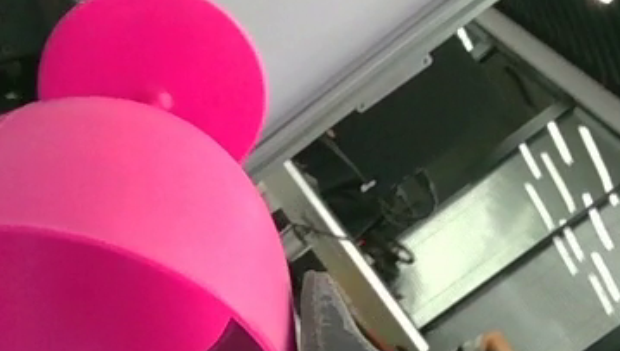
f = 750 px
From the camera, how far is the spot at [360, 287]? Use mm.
Looks like 1043 mm.
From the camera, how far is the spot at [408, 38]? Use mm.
Looks like 797 mm.
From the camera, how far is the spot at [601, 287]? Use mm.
Looks like 4032 mm.
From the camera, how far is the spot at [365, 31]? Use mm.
Looks like 789 mm.
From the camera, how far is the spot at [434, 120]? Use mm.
Looks like 958 mm.
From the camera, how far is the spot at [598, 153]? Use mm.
Looks like 4414 mm.
